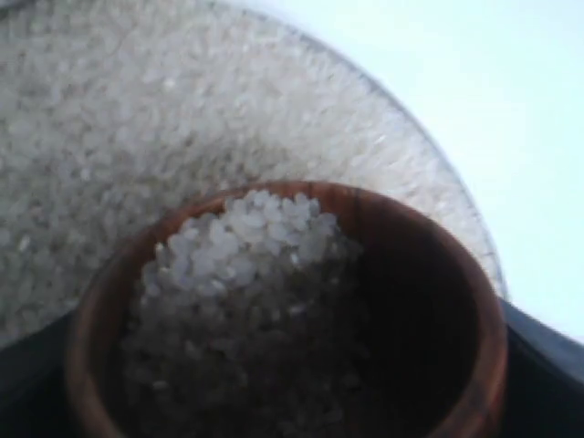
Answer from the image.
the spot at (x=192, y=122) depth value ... 0.137 m
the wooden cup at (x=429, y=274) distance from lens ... 0.098 m
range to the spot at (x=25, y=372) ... 0.073 m
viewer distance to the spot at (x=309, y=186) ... 0.111 m
